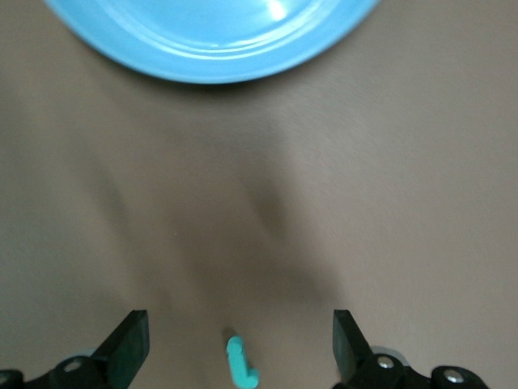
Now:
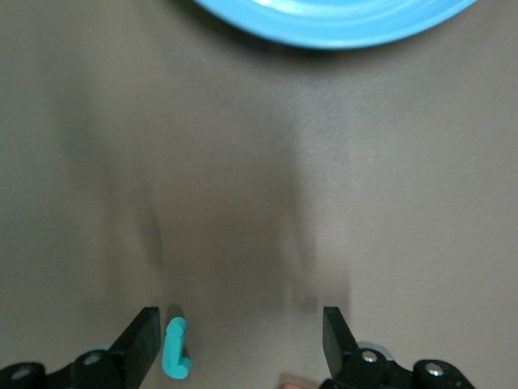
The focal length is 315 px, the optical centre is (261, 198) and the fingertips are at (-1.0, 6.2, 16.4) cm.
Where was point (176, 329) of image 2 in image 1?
[235, 347]
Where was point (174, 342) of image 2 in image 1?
[237, 358]
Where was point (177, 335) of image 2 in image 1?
[238, 352]
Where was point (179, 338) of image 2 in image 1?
[240, 354]
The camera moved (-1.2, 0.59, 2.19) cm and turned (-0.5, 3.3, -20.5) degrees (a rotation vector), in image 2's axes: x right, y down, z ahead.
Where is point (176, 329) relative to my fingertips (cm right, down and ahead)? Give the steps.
Same point in image 1: (235, 347)
Lens distortion: small
Corrected for the turn = (235, 347) rotated by (0.5, -3.3, 20.5) degrees = (167, 323)
Disparity in x = 167 - 176 = -9 px, too small to triangulate
Depth by eye: about 17.1 cm
Right of the camera = (x - centre x) * depth / focal length = (176 - 261) * 17.1 / 315 = -4.6 cm
Down from the camera = (y - centre y) * depth / focal length = (329 - 198) * 17.1 / 315 = 7.1 cm
From the fingertips = (right, down, depth) - fingertips = (-4.6, 7.1, 17.1) - (-1.0, 6.2, 16.4) = (-3.6, 0.9, 0.7) cm
If I closed now, would that point be between the fingertips? maybe
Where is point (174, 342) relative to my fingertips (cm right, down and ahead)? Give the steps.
Same point in image 1: (237, 358)
Lens distortion: small
Corrected for the turn = (237, 358) rotated by (0.5, -3.3, 20.5) degrees = (165, 335)
Disparity in x = 165 - 174 = -9 px, too small to triangulate
Depth by eye: about 17.0 cm
Right of the camera = (x - centre x) * depth / focal length = (174 - 261) * 17.0 / 315 = -4.7 cm
Down from the camera = (y - centre y) * depth / focal length = (342 - 198) * 17.0 / 315 = 7.8 cm
From the fingertips = (right, down, depth) - fingertips = (-4.7, 7.8, 17.0) - (-1.0, 6.2, 16.4) = (-3.7, 1.6, 0.6) cm
If I closed now, would that point be between the fingertips? maybe
